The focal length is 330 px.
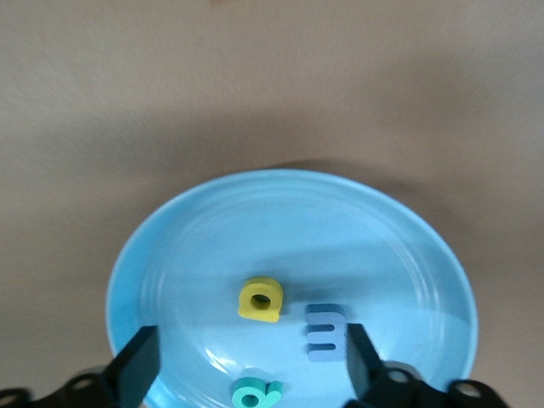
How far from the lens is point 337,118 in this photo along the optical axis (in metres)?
0.158

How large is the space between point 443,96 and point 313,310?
0.129 metres

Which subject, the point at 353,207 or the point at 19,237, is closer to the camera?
the point at 353,207

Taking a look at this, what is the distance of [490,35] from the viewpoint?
0.460 feet

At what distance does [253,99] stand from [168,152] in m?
0.052

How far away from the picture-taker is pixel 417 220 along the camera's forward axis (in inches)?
5.90

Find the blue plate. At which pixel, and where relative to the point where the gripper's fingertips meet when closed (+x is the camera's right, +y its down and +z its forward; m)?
(170,246), offset (-0.046, -0.041, 0.015)

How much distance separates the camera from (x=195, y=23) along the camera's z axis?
0.148 m

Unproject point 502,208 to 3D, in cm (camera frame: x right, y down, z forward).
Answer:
(11.6, 0.0, 16.6)

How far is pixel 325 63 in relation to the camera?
0.150m

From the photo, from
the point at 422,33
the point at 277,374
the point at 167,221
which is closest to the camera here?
the point at 422,33

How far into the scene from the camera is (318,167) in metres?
0.167

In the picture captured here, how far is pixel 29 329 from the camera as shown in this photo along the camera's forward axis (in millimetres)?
220

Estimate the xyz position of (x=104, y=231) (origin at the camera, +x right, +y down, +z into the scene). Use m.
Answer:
(-0.098, 0.014, 0.190)

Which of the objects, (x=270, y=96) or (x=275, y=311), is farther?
(x=275, y=311)

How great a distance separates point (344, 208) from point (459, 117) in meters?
0.068

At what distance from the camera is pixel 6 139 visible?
0.575 feet

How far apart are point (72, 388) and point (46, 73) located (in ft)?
0.477
